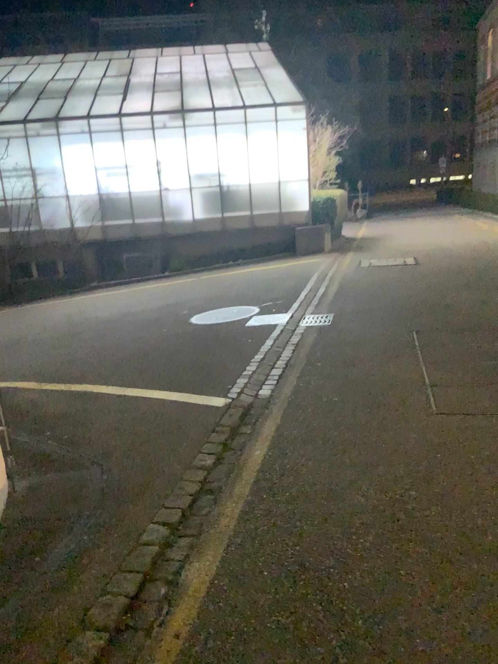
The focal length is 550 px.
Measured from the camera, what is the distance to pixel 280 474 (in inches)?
122

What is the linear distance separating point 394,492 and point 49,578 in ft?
5.44

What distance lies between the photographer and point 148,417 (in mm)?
4043

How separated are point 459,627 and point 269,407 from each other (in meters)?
2.30

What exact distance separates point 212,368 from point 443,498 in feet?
8.59

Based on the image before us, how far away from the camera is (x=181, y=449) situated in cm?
353

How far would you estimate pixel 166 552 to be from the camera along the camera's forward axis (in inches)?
98.2

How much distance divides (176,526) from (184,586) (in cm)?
44

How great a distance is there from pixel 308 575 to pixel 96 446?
1.85 metres

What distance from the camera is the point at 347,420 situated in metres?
3.72

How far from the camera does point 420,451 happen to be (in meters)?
3.19

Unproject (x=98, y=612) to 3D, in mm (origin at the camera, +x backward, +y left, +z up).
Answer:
(-2145, 579, -1115)

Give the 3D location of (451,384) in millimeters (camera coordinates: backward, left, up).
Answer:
(-4160, -1531, -445)

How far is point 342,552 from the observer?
2.38m

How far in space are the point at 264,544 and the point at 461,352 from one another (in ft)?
9.91

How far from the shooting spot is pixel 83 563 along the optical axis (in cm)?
244

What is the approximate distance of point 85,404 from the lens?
438cm

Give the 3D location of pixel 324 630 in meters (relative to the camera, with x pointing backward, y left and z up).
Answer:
(-1.97, -0.27, -1.09)
